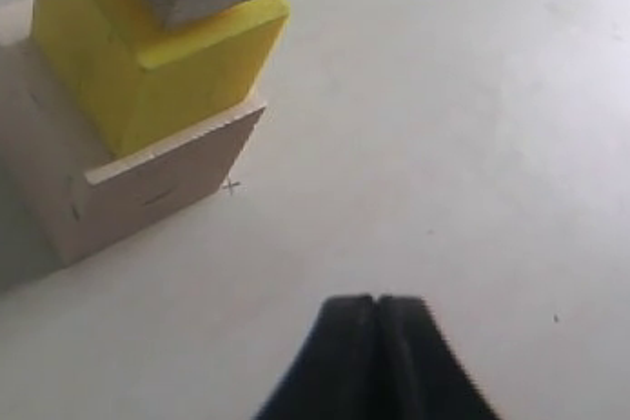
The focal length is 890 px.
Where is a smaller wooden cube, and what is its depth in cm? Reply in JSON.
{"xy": [89, 197], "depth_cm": 32.0}
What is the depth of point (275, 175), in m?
0.431
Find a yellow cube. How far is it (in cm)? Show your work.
Position in the image: (146, 82)
Edges: (35, 14), (247, 92)
Span in pixels = √((247 - 35)² + (92 - 14)²) = 226 px
Physical span ≈ 7.8 cm
Distance = focal length · physical span / span in pixels = 890 · 7.8 / 226 = 30.7 cm
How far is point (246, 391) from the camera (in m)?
0.375
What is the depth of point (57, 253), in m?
0.374
